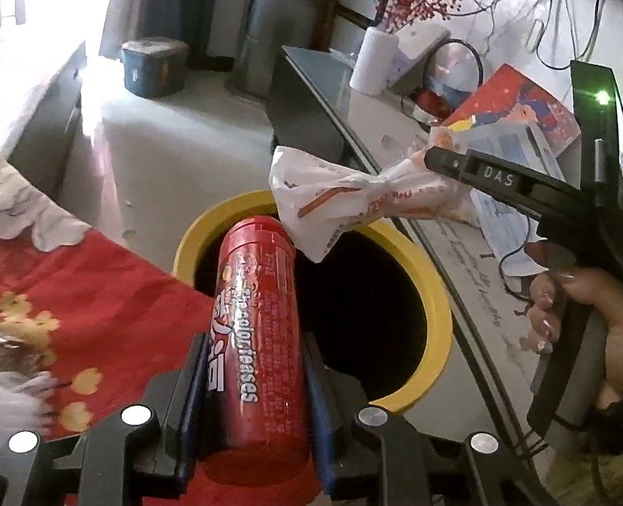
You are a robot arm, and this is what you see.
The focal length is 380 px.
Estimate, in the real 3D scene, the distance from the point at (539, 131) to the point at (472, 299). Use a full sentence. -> The actual distance between the point at (539, 131) and the point at (472, 299) is close to 45.4 cm.
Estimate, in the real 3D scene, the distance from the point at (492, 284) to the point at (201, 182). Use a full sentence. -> The actual distance between the point at (492, 284) and the point at (201, 182) is close to 100.0 cm.
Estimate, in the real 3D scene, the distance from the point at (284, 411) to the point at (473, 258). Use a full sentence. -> The actual distance between the point at (284, 411) and the point at (473, 258) is close to 58.2 cm.
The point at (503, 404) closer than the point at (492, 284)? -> yes
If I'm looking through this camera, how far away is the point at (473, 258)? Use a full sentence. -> The point at (473, 258) sits 59.3 cm from the camera.
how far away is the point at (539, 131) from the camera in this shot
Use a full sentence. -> The estimated depth of the point at (539, 131) from the camera is 68.4 cm.
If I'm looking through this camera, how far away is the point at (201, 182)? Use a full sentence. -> Judging by eye, the point at (201, 182) is 124.0 cm from the camera.
